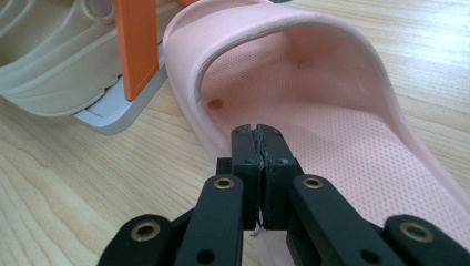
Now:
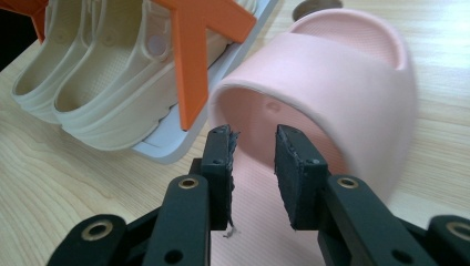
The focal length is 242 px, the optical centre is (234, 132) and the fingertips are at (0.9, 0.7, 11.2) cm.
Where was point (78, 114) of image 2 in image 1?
[5, 72]
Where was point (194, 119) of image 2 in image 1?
[140, 89]
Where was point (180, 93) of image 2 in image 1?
[123, 59]
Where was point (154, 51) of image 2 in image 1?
[97, 11]
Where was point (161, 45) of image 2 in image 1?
[105, 5]
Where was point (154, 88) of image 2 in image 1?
[99, 52]
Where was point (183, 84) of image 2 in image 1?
[125, 50]
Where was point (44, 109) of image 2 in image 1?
out of view
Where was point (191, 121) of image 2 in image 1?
[136, 91]
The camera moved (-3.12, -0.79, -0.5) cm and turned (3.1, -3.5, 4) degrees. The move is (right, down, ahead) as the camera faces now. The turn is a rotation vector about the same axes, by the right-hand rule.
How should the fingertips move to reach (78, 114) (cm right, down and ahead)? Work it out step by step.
Match in image 1: (5, 72)
Lens distortion: small
With the camera's turn undone = (5, 72) rotated by (-3.1, 3.5, -4) degrees = (31, 103)
Disparity in x = 31 − 78 = -47 px
Pixels from centre = 31 − 234 = -203 px
Depth = (focal length × move right − pixels from centre × move ahead) ÷ disparity = (242 × (-3.12) − (-203) × (-0.5)) ÷ (-47) = (-755.04 − 101.5) ÷ (-47) = -856.54 ÷ (-47) = 18.2 cm
Right of the camera ≈ -11.9 cm
Down from the camera ≈ -1.4 cm
From the fingertips = (right, down, depth) − fingertips = (-11.9, -1.4, 18.2) − (0.9, 0.7, 11.2) = (-12.8, -2.1, 7.0) cm
Would closing now pinch that exact spot? no
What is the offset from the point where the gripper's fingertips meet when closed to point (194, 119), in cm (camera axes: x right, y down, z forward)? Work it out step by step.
Match in image 1: (140, 89)
Lens distortion: small
With the camera's turn undone = (140, 89) rotated by (-3.1, 3.5, -4) degrees = (155, 109)
Disparity in x = 155 − 194 = -39 px
Pixels from centre = 155 − 234 = -79 px
Depth = (focal length × move right − pixels from centre × move ahead) ÷ disparity = (242 × (-3.12) − (-79) × (-0.5)) ÷ (-39) = (-755.04 − 39.5) ÷ (-39) = -794.54 ÷ (-39) = 20.4 cm
Right of the camera = (x − centre x) × depth ÷ focal length = (194 − 234) × 20.4 ÷ 242 = -3.4 cm
Down from the camera = (y − centre y) × depth ÷ focal length = (119 − 132) × 20.4 ÷ 242 = -1.1 cm
From the fingertips = (right, down, depth) − fingertips = (-3.4, -1.1, 20.4) − (0.9, 0.7, 11.2) = (-4.3, -1.8, 9.2) cm
Would closing now pinch that exact spot? no
